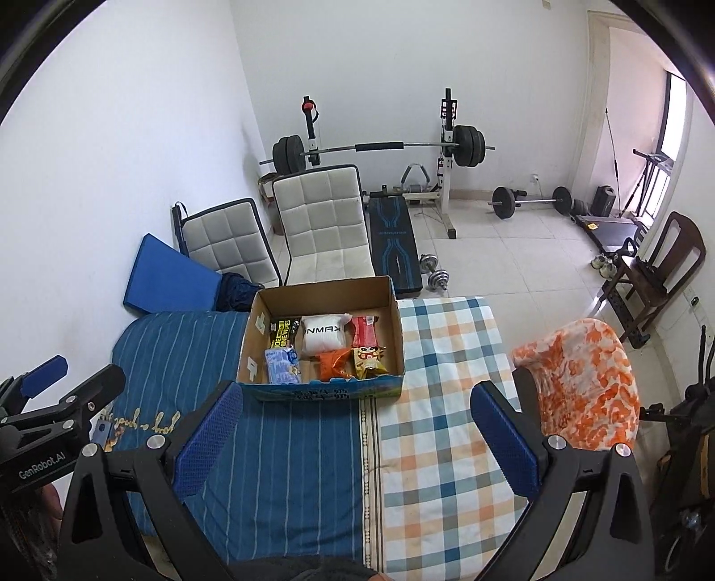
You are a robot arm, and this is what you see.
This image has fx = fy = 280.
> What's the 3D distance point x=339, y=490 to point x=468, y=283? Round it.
153cm
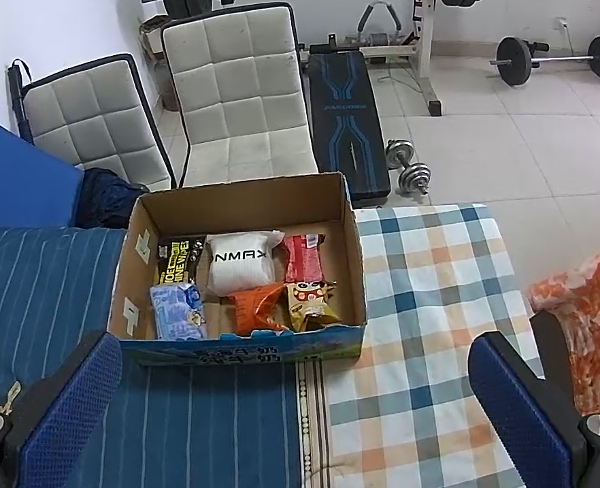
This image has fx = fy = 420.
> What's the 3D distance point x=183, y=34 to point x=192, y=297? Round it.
84cm
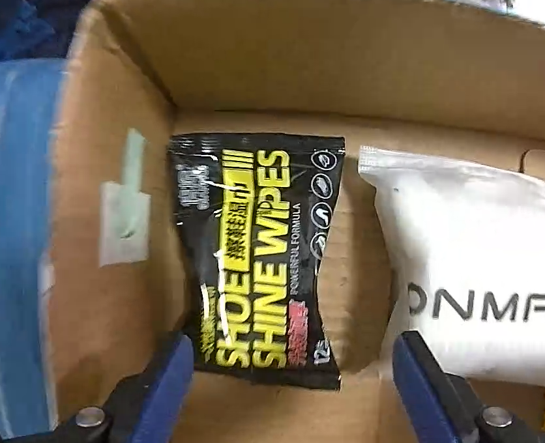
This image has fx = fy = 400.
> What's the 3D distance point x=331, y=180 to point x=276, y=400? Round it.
12cm
